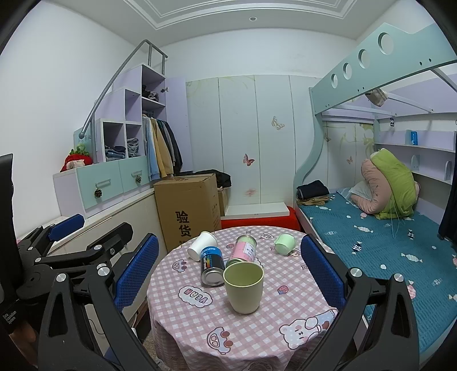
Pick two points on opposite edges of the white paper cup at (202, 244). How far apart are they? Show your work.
Physical size ≈ 10.9 cm
Endpoints: (188, 256), (214, 235)
Size in pixels = √((214 − 188)² + (256 − 235)²) = 33 px
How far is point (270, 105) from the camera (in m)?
1.734
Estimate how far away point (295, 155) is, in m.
1.818
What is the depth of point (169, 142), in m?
1.652
